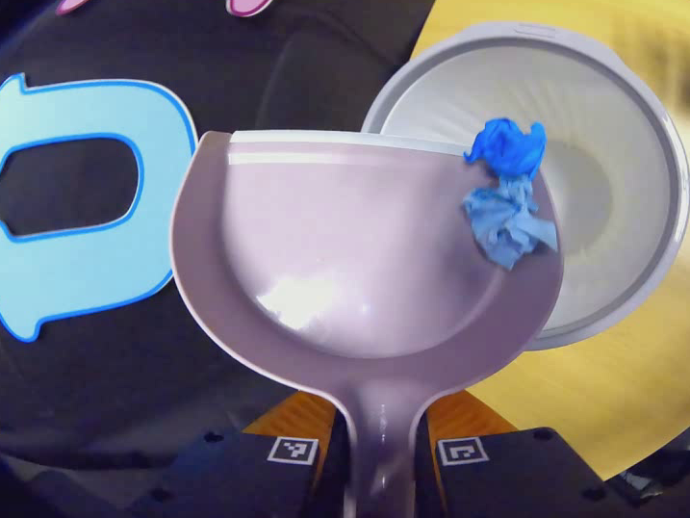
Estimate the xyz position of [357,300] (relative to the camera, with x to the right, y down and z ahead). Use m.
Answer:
(0.006, 0.023, 0.146)

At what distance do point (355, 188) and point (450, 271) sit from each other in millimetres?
68

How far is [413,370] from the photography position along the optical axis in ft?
0.404

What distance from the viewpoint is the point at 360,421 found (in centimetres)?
10.2

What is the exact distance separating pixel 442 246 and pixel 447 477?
0.390 ft

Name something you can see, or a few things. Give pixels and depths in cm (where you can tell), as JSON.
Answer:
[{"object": "dustpan", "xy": [359, 257], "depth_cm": 15.1}, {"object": "bin", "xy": [627, 199]}]

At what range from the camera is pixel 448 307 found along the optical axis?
5.62 inches

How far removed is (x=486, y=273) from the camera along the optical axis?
0.475ft

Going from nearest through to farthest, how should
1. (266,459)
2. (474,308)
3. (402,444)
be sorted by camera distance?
(266,459)
(402,444)
(474,308)

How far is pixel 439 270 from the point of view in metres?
0.147

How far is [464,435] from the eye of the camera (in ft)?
0.258

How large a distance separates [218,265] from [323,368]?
0.076 metres

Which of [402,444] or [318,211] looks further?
[318,211]

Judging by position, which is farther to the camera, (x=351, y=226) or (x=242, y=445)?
(x=351, y=226)

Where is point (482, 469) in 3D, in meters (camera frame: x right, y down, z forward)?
(0.033, 0.062, 0.056)

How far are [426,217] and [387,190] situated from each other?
0.026 m

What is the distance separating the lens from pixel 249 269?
0.498ft

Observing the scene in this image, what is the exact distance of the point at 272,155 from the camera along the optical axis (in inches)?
6.20
